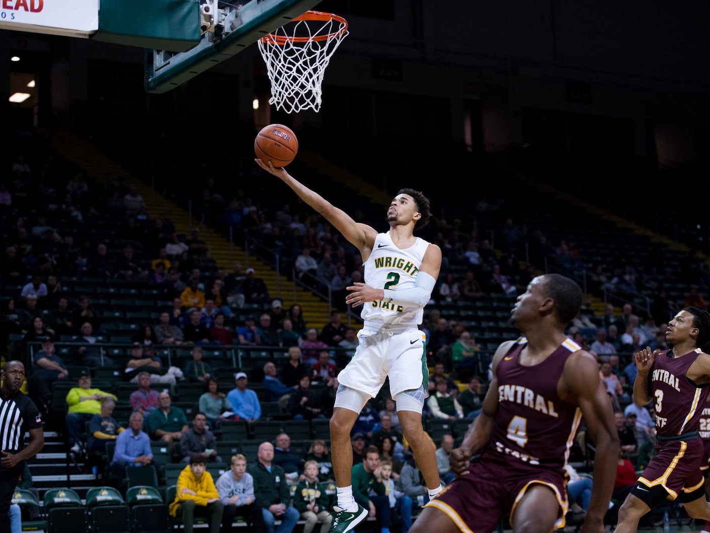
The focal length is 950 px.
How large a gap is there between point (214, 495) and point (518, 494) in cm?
741

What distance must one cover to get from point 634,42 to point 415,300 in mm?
27075

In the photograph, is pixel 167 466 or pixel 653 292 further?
pixel 653 292

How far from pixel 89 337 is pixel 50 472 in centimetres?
281

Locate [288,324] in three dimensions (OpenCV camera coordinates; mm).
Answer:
(-1194, 1030, 17019)

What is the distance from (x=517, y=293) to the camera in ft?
73.8

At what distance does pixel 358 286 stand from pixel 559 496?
2.26m

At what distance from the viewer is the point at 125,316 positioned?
16575mm

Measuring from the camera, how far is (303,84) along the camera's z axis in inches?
452

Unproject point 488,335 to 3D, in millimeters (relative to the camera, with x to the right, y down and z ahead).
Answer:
(2786, 1440, 19790)

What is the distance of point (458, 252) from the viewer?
76.0 feet

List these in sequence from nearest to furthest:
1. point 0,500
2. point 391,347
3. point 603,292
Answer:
point 391,347 → point 0,500 → point 603,292

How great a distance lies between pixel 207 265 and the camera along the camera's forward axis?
19.3 metres

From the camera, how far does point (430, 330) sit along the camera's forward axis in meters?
18.4

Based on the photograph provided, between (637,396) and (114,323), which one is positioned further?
(114,323)

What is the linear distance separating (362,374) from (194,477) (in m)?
5.19

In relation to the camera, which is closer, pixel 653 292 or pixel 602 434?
pixel 602 434

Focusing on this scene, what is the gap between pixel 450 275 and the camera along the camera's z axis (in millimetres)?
20738

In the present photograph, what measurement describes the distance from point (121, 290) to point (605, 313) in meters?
11.7

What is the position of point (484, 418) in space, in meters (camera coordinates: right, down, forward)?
(0.70, 0.82, 5.13)

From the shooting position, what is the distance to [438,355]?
17745mm

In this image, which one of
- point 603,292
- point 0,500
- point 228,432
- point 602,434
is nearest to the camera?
point 602,434

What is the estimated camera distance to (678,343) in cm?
814
